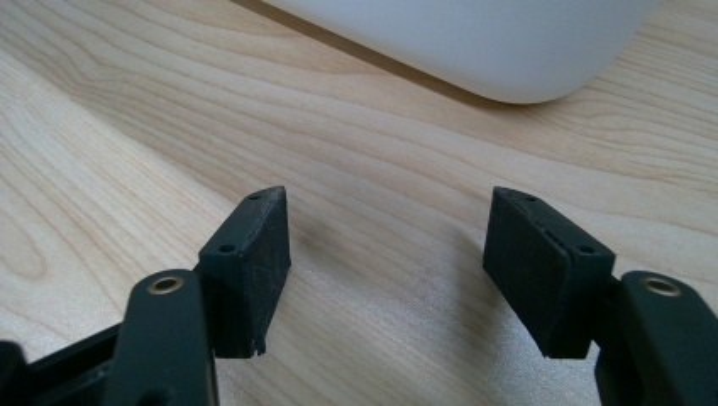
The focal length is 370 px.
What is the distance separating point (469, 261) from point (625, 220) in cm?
5.2

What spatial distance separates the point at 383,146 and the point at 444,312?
0.190 feet

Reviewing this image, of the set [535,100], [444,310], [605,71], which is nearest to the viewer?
[444,310]

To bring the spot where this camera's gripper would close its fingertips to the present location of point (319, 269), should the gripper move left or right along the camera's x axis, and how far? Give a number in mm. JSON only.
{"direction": "left", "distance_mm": 20}

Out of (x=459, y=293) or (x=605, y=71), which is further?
(x=605, y=71)

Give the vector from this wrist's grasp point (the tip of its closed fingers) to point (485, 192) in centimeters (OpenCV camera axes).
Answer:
(3.2, -1.0, 0.5)

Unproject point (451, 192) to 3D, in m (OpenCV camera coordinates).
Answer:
(0.030, -0.003, 0.118)

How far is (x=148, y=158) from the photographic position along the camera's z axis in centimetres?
12.4

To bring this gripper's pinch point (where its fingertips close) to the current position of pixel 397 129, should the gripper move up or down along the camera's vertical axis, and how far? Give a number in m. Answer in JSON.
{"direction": "up", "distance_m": 0.032}

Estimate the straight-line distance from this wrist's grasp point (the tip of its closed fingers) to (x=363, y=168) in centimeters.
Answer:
2.2

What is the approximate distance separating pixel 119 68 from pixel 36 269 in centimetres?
8.3

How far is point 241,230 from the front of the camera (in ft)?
0.235

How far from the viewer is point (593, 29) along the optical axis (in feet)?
0.330

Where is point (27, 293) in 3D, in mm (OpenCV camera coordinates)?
(-92, 25, 102)

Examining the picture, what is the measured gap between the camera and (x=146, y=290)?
0.203 feet

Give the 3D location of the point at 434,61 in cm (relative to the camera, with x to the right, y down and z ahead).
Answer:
(2.6, -4.8, 12.5)

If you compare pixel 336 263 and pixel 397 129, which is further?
pixel 397 129

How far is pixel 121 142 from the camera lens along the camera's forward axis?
127mm

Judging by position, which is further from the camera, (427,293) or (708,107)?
(708,107)

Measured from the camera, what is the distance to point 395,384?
0.090 m

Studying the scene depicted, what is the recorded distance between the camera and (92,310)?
0.099 m

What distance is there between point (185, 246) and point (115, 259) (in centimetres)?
2.0

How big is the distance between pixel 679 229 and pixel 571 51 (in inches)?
2.50

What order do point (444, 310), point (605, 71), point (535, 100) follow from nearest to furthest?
1. point (444, 310)
2. point (535, 100)
3. point (605, 71)

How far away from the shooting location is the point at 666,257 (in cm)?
10.7

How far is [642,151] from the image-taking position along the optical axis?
4.95 inches
